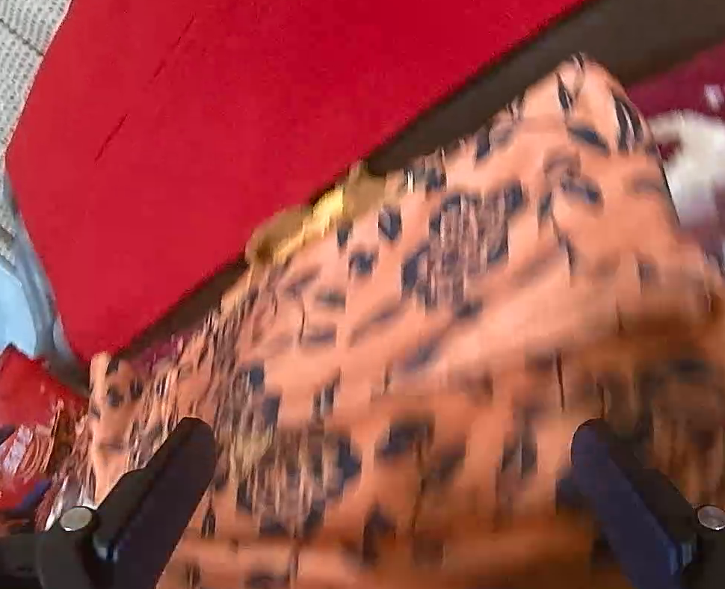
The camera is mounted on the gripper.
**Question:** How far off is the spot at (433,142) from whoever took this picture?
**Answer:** 0.293m

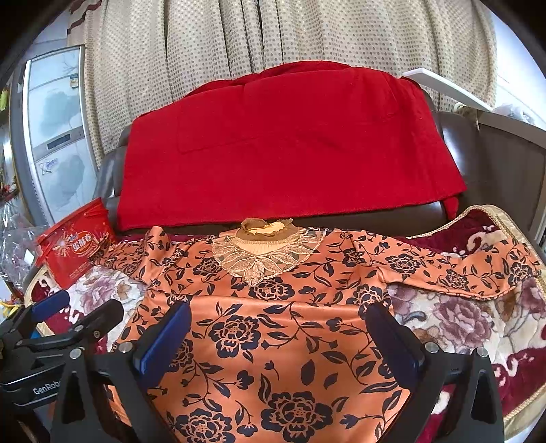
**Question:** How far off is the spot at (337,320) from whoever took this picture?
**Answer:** 0.244m

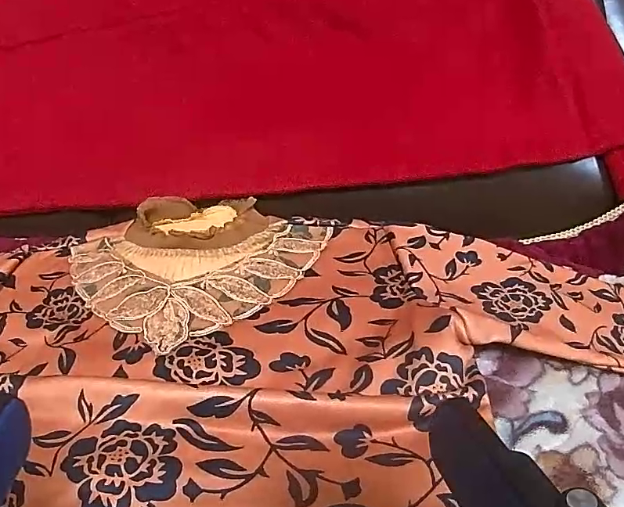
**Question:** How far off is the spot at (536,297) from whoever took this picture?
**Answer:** 0.351m

